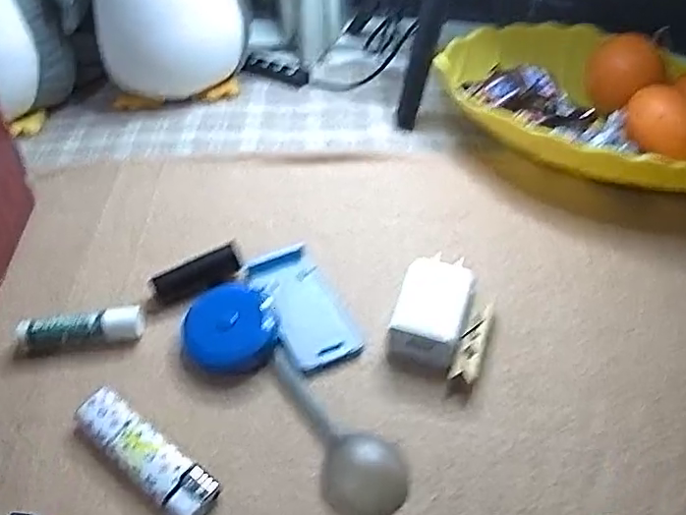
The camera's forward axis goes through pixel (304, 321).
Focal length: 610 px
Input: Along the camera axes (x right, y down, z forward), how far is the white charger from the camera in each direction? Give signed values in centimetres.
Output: (5.9, -1.4, 29.1)
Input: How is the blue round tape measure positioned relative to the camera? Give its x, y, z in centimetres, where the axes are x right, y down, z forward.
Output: (-3.7, -1.0, 29.8)
